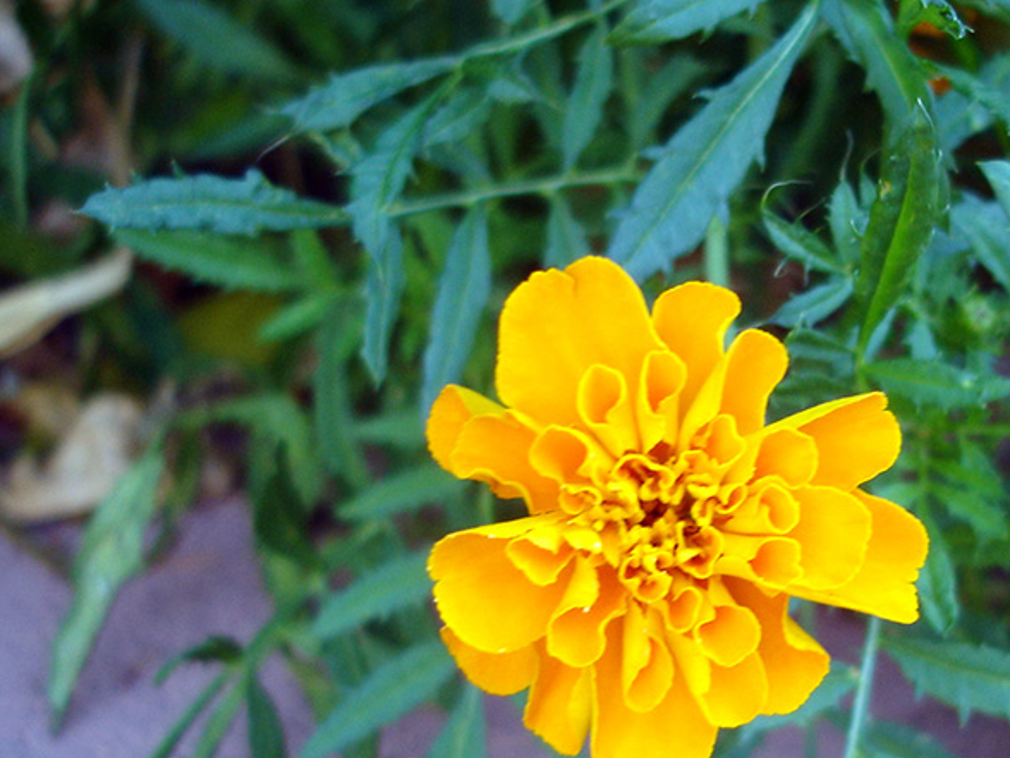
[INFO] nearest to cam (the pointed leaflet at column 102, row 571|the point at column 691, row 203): The point at column 691, row 203
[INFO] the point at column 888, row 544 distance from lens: 11.4 centimeters
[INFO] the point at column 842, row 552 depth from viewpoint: 11.0 centimeters
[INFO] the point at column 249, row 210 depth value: 12.8 centimeters
